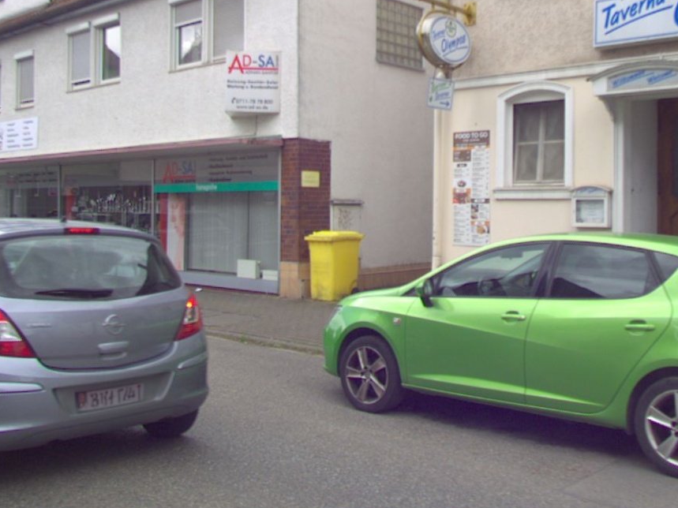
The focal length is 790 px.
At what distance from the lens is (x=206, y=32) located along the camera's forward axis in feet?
47.3

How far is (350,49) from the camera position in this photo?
44.2 feet

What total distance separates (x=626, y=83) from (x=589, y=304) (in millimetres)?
4294

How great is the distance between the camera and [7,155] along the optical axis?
66.3 feet

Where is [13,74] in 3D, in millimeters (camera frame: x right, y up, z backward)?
(-8245, 4438, -20078)

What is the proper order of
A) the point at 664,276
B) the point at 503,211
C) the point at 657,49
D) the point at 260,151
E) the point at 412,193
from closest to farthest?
the point at 664,276, the point at 657,49, the point at 503,211, the point at 260,151, the point at 412,193

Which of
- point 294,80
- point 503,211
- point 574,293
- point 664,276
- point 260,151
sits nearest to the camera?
point 664,276

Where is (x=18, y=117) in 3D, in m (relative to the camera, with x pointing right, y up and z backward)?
(-8.01, 3.33, -19.93)

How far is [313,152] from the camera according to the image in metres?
13.0

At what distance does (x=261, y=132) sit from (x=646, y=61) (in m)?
6.87

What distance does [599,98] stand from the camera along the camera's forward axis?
9.10 meters

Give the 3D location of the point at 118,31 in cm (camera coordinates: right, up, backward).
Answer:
(-465, 456, -1656)

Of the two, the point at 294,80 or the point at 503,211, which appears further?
the point at 294,80

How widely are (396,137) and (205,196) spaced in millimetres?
3868

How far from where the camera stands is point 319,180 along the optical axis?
13.1m

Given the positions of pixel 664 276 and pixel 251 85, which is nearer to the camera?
pixel 664 276

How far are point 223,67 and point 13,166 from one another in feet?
29.2

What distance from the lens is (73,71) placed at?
18.1 meters

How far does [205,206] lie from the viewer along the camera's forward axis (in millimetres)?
15281

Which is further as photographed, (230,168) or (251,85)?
(230,168)

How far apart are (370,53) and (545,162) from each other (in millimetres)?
5113

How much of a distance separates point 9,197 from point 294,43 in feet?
40.2

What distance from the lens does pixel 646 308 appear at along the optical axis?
4.75 meters
